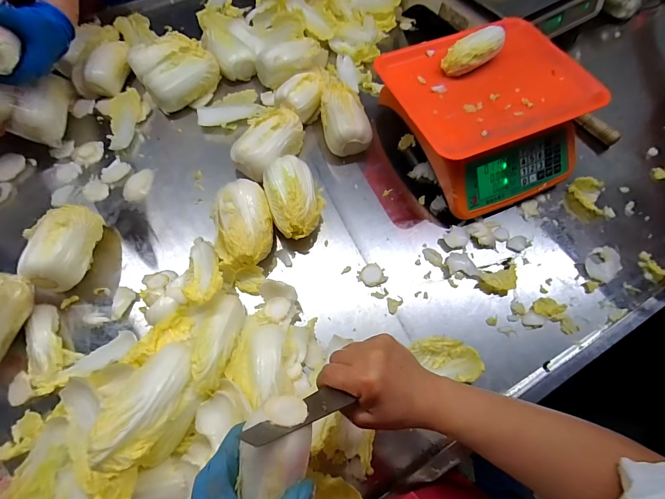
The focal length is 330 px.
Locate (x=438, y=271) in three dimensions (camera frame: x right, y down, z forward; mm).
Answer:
(162, 34, 500)

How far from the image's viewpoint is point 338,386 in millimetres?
282

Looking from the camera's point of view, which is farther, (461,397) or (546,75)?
(546,75)

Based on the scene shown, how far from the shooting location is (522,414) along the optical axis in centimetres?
29.2

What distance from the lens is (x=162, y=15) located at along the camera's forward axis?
0.73m

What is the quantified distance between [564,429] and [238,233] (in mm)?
411

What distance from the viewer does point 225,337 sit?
40.8 cm

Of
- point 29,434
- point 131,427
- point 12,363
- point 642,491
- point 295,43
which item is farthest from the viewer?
point 295,43

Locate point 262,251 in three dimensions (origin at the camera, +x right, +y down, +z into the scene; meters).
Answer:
(-0.098, 0.003, 0.460)

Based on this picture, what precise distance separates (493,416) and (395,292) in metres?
0.21

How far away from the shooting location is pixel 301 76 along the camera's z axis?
1.841ft

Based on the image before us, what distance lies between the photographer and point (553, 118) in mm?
471

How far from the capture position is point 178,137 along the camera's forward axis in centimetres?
59.6

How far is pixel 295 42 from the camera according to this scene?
615 millimetres

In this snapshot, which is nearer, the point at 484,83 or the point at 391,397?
the point at 391,397

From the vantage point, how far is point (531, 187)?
1.715ft

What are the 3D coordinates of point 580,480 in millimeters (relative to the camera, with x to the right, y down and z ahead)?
(199, 185, 262)

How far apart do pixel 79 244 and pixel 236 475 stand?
385mm

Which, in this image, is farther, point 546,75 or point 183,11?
point 183,11

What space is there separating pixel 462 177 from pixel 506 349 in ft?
0.82

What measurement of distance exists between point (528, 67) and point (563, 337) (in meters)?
0.42

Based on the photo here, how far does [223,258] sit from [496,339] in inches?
15.56

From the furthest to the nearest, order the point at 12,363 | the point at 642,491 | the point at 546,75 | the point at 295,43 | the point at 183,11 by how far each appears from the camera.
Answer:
the point at 183,11
the point at 295,43
the point at 546,75
the point at 12,363
the point at 642,491
